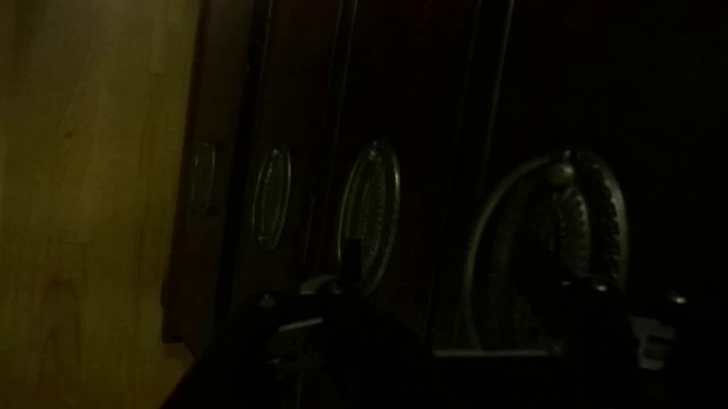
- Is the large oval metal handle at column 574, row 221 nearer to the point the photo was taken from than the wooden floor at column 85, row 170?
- yep
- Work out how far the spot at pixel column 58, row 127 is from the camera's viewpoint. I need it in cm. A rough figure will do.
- about 66 cm
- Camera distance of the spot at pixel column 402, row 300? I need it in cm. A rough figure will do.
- about 25 cm
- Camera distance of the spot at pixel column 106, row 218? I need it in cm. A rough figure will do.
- about 72 cm
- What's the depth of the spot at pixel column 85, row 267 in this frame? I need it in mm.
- about 710 mm
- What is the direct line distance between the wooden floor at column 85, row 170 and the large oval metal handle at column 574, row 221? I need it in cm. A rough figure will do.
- about 76 cm
